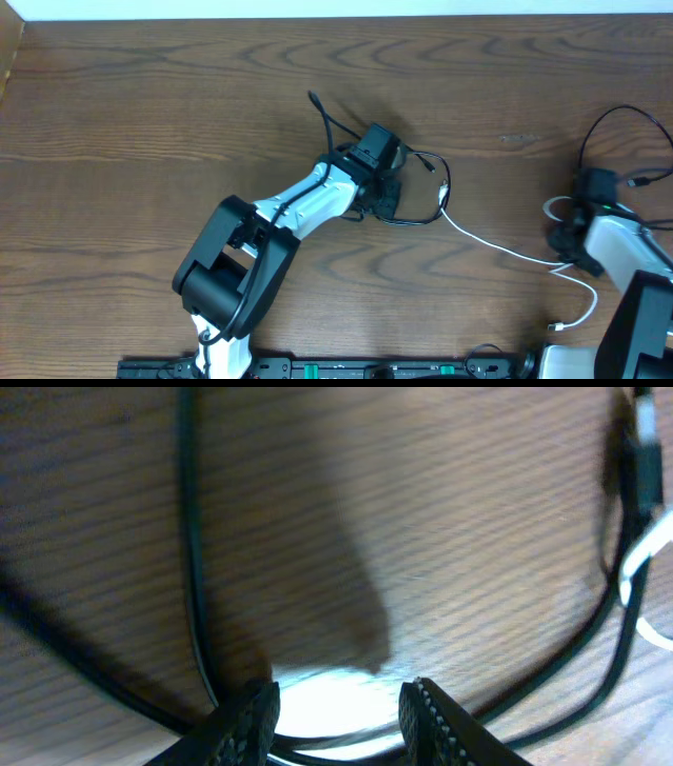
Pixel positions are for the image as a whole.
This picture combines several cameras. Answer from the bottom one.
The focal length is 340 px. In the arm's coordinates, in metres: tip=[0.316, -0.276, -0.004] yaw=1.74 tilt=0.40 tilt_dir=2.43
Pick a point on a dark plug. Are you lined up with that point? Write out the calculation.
Dark plug: at (642, 461)
Spot straight below the gripper: (328, 684)
Offset right in the image ~ 0.110 m
Offset up in the image ~ 0.068 m
Image right, in the arm's axes = (cos(yaw), sin(yaw)) = (cos(1.74), sin(1.74)) = (-0.168, 0.986)
Image up, in the arm's axes = (-sin(yaw), cos(yaw)) = (-0.986, -0.168)
Move = offset right * image right + offset up * image up = 0.110 * (-0.168, 0.986) + 0.068 * (-0.986, -0.168) = (-0.086, 0.097) m
New position = tip + move = (0.316, -0.276) + (-0.086, 0.097) = (0.230, -0.179) m
Distance to move = sqrt((-0.086)**2 + 0.097**2) = 0.130 m
Lined up (within 0.02 m)? 0.130 >= 0.02, so no
